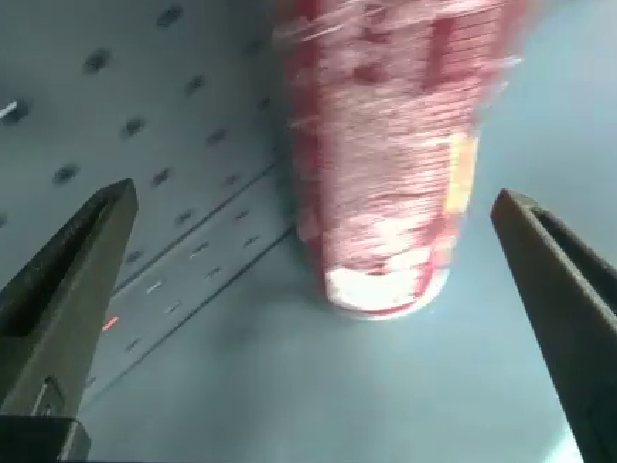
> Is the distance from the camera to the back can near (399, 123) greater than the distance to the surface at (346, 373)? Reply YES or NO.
NO.
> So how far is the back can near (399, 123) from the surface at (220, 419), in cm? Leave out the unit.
15.3
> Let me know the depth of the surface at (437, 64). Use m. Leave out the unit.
0.131
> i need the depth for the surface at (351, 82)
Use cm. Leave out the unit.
13.8
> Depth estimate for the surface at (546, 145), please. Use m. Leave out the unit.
0.294
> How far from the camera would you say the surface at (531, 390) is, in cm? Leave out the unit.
21.5
